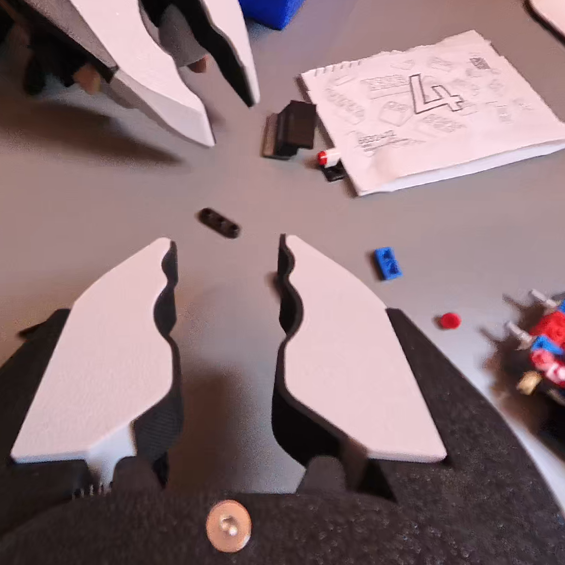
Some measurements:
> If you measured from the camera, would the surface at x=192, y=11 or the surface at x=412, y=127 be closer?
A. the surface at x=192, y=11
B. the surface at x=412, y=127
A
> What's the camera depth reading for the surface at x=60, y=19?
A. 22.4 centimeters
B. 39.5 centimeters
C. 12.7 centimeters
C
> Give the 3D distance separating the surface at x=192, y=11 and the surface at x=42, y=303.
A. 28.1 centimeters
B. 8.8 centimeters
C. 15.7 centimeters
C
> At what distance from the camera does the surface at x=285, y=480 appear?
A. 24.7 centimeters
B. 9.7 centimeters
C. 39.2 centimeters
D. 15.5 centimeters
D
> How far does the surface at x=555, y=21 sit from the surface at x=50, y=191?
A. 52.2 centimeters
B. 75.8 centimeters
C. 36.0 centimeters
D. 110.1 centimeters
C
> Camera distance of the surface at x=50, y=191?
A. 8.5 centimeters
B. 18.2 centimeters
B
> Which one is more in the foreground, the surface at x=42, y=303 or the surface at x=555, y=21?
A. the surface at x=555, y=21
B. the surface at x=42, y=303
B
